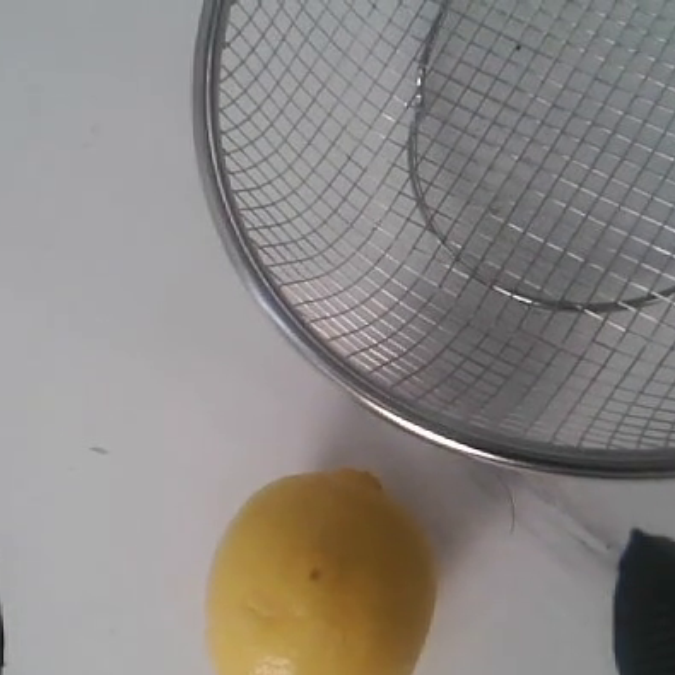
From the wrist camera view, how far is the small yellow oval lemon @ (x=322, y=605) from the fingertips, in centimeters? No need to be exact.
Roughly 8 centimeters.
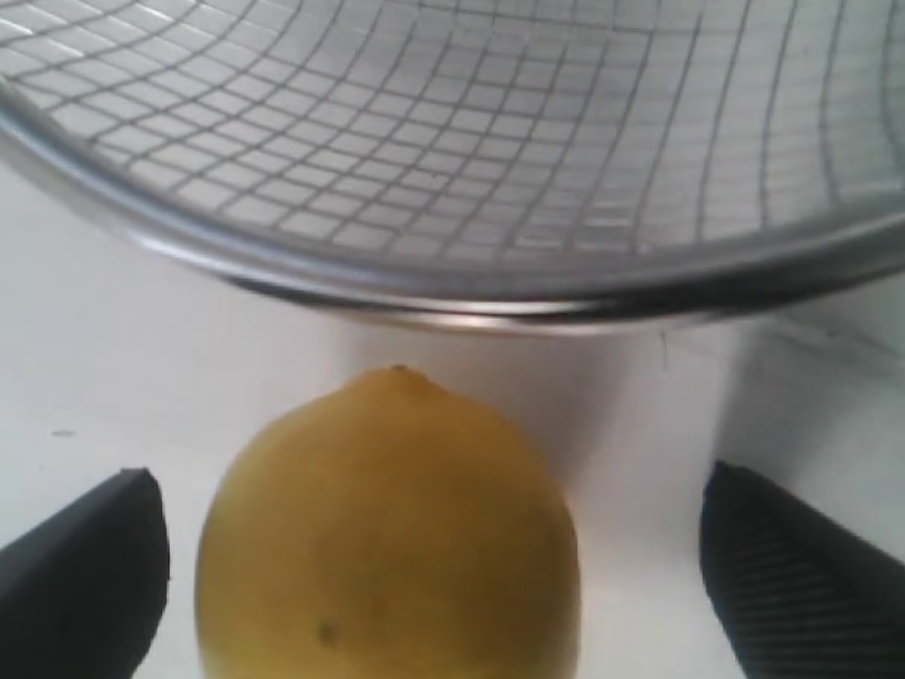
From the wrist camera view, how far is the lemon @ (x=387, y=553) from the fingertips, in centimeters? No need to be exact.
Roughly 3 centimeters.
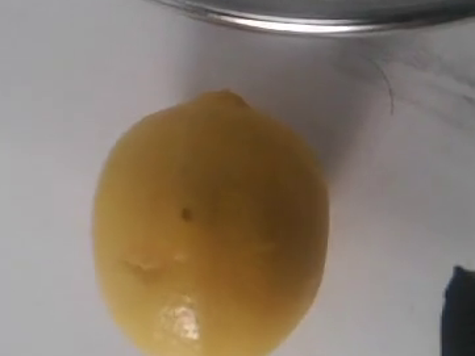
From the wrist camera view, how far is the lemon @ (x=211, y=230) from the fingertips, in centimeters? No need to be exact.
Roughly 2 centimeters.
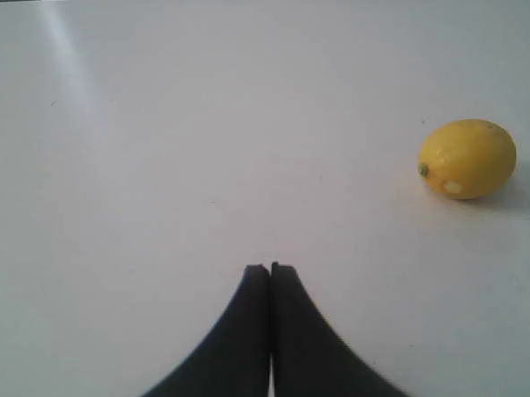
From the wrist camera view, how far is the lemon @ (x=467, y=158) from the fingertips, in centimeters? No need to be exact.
Roughly 22 centimeters.
